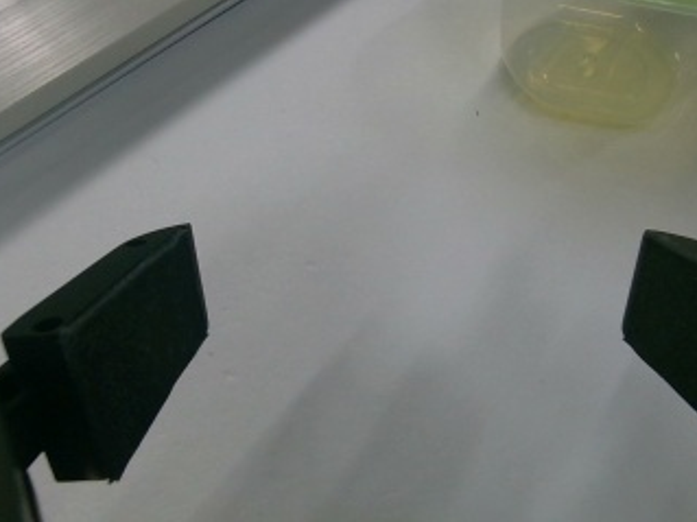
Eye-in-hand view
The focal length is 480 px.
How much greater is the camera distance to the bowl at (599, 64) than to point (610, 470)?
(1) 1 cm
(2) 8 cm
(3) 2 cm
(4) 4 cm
(2)

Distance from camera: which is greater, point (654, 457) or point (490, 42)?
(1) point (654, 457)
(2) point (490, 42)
(2)

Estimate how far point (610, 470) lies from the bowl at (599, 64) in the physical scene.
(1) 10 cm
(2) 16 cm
(2)

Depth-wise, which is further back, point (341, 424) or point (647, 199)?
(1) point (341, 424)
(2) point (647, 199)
(2)

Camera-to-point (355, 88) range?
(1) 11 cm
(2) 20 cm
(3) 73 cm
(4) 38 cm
(2)

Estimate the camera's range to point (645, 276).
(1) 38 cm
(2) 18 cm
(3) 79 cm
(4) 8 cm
(4)

